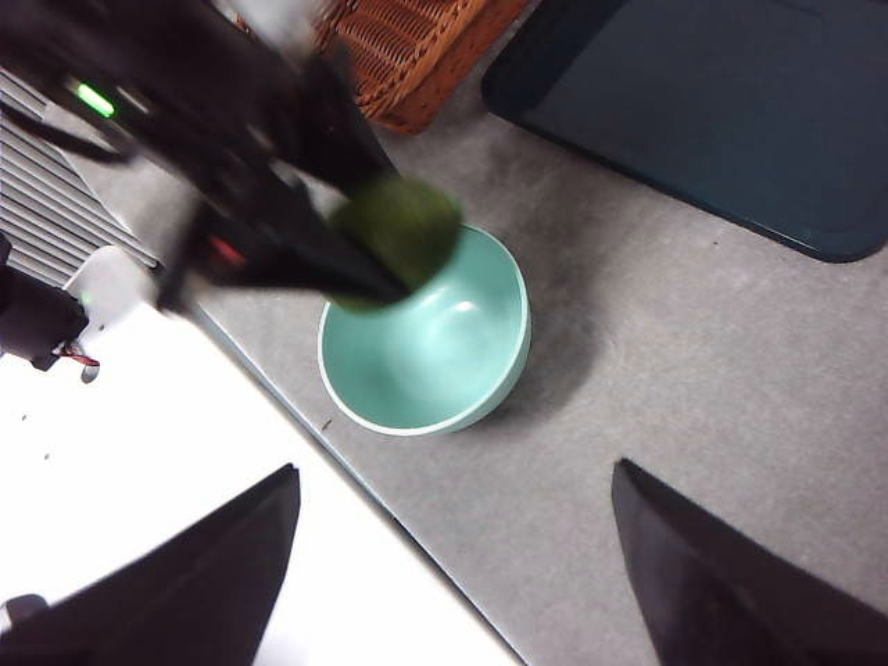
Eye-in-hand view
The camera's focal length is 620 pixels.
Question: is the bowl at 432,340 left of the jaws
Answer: Yes.

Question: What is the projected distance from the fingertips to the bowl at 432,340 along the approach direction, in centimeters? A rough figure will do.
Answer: 25 cm.

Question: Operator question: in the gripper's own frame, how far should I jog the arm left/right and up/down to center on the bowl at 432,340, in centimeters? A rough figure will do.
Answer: Left: 1 cm; down: 7 cm.

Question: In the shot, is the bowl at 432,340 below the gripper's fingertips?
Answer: No.

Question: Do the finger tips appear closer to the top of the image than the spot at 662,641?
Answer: Yes.

